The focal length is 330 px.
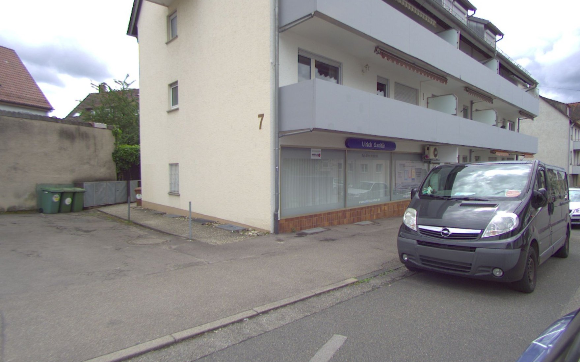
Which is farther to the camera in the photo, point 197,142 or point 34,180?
point 34,180

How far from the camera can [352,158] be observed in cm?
1169

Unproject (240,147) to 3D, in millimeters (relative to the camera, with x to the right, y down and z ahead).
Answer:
(-1503, -984, 9783)

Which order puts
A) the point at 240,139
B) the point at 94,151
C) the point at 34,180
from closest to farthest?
the point at 240,139 → the point at 34,180 → the point at 94,151

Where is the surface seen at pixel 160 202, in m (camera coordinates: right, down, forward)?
(-5.74, 0.93, 14.34)

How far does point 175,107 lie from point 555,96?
44.5 meters

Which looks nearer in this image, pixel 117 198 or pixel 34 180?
pixel 34 180

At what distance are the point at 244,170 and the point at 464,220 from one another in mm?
6263

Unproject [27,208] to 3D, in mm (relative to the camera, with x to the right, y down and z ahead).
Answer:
(-11091, 1110, 13493)

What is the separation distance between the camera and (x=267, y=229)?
8928mm

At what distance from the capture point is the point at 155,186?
14.7m

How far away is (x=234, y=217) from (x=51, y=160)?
1021 cm

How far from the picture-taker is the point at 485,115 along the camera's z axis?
18.8m

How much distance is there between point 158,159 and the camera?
14.3m

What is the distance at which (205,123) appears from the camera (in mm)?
11209

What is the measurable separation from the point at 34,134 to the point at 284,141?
11811 millimetres

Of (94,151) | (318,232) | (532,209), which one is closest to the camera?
(532,209)

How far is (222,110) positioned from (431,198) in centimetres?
701

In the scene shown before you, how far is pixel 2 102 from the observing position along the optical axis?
27271 millimetres

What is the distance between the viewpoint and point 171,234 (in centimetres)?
927

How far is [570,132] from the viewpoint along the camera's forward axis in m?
35.4

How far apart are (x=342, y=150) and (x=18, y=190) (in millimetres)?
13216
